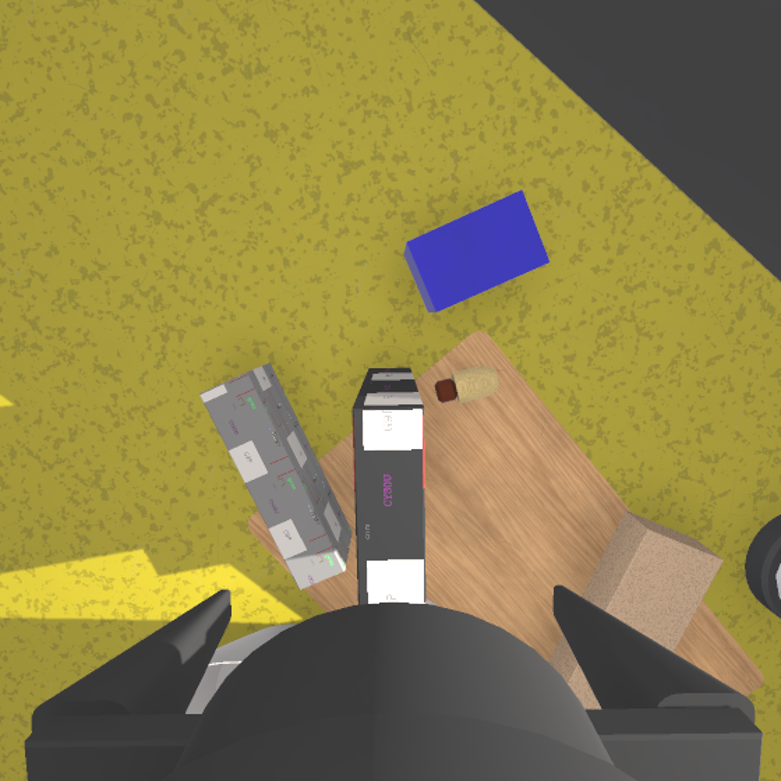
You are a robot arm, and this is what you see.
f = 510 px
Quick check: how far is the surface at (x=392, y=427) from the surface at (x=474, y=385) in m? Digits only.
0.150
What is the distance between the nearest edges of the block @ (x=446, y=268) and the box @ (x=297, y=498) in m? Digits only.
0.120
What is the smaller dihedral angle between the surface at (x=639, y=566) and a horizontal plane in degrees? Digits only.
1
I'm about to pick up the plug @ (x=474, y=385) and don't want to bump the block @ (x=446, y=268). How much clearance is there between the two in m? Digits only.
0.046
